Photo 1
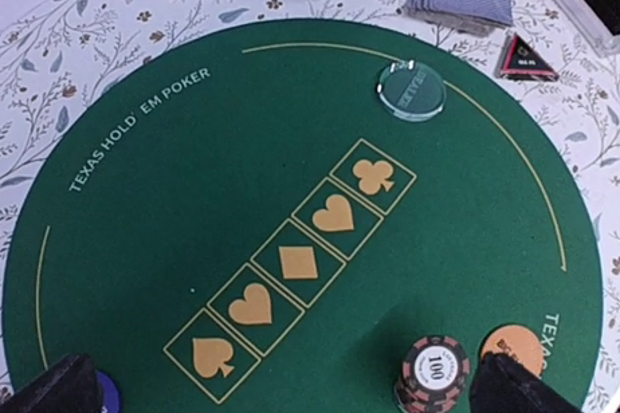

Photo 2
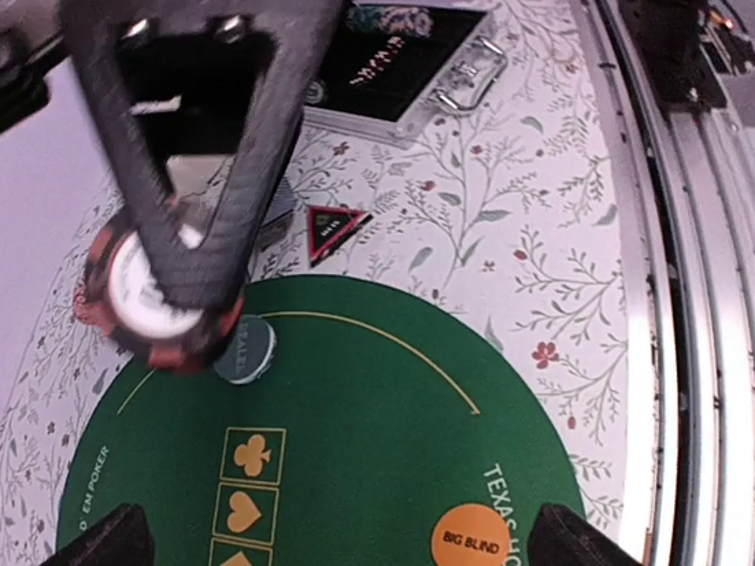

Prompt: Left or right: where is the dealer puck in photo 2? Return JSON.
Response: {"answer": "left"}

